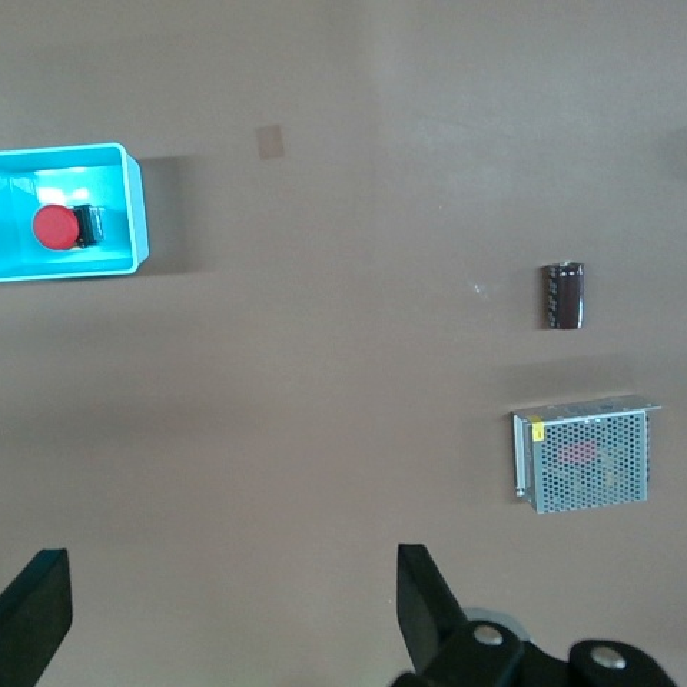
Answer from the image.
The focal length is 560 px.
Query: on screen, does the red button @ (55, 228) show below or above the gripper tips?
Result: above
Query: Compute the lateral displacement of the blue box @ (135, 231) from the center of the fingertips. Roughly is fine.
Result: left by 11 centimeters
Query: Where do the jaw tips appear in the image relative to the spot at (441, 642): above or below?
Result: above
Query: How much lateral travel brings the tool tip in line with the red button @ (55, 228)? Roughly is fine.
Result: left by 17 centimeters
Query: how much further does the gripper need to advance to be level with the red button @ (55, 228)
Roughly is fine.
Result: roughly 31 centimeters
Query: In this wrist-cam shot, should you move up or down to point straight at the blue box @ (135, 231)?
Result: up
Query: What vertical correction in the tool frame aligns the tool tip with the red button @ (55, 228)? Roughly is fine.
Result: up by 14 centimeters
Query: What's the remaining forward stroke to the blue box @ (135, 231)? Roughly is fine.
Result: roughly 33 centimeters
